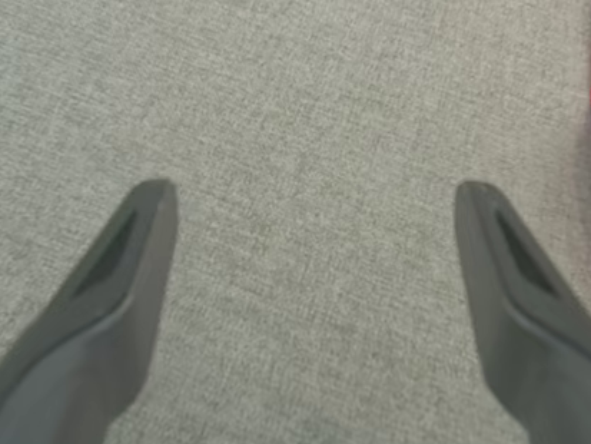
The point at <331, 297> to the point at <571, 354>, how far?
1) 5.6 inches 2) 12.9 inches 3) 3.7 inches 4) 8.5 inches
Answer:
3
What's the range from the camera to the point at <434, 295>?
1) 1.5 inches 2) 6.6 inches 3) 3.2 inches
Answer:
2
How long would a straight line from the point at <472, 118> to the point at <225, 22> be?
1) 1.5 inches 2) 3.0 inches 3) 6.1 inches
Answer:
2
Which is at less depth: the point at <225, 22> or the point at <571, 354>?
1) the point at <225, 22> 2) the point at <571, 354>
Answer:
2
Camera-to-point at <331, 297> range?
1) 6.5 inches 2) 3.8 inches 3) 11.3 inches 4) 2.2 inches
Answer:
1
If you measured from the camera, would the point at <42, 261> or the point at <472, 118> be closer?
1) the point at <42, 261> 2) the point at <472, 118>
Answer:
1
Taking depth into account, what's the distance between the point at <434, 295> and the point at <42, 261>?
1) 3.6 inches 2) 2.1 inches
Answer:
1
